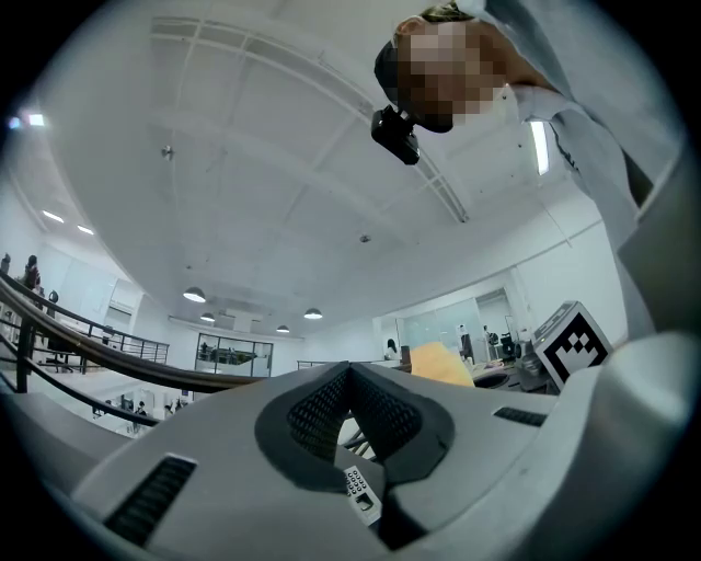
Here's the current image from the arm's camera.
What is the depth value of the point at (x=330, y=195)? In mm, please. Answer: 2652 millimeters
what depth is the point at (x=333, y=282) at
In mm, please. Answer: 5380 millimeters
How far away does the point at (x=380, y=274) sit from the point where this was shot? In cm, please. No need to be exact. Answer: 430 centimeters
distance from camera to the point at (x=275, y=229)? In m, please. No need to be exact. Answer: 3.26 meters
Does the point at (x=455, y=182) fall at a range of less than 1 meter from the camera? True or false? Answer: False
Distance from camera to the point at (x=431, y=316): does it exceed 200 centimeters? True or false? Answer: True
